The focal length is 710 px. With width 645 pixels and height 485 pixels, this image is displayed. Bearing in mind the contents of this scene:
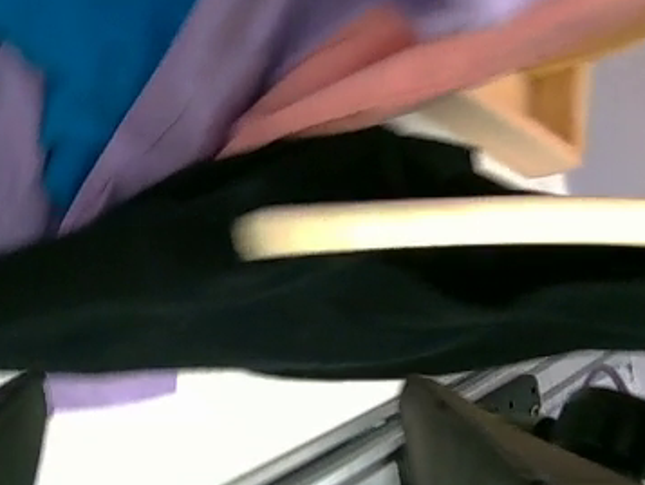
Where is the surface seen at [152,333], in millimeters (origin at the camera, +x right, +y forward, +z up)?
(-51, 207, -27)

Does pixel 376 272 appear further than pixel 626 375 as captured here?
No

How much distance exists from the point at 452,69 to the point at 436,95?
1.2 cm

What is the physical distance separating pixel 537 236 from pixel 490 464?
0.299 ft

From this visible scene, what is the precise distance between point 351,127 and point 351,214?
15.9 centimetres

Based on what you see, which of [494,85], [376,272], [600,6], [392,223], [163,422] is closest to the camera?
[392,223]

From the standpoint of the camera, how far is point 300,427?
476 mm

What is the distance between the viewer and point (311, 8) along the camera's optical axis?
1.094 feet

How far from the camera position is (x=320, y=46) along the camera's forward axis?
1.091ft

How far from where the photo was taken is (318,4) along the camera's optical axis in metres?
0.33

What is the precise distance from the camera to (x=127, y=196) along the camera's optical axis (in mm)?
348

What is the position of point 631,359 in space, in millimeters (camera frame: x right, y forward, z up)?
(348, 832, -134)

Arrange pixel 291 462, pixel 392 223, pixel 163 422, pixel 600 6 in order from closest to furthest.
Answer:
pixel 392 223, pixel 600 6, pixel 163 422, pixel 291 462

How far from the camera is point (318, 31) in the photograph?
1.096ft

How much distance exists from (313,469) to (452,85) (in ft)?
0.97

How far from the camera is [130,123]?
1.132 ft

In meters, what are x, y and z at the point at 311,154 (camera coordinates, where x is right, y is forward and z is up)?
(-0.006, 0.326, 0.039)

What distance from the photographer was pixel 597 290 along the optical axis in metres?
0.22

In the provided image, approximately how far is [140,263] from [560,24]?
185 mm

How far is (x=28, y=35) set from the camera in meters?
0.34

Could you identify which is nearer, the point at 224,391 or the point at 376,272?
the point at 376,272

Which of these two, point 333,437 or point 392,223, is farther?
point 333,437

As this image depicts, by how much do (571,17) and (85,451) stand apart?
0.31m
